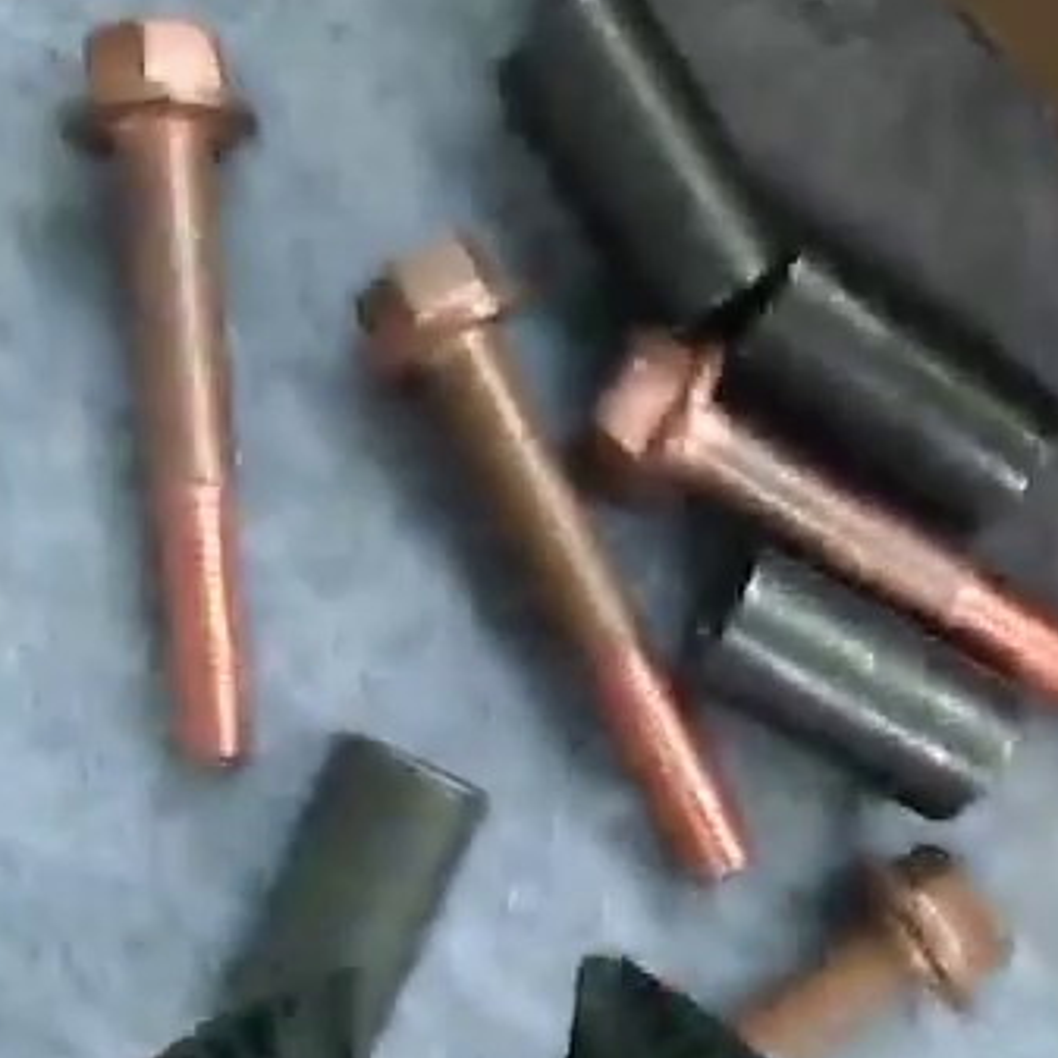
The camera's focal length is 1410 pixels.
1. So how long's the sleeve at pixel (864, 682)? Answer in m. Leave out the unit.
0.04
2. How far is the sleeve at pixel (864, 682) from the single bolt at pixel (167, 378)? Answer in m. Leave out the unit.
0.08
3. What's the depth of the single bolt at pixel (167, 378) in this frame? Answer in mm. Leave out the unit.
149
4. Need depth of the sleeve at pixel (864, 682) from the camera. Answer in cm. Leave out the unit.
15
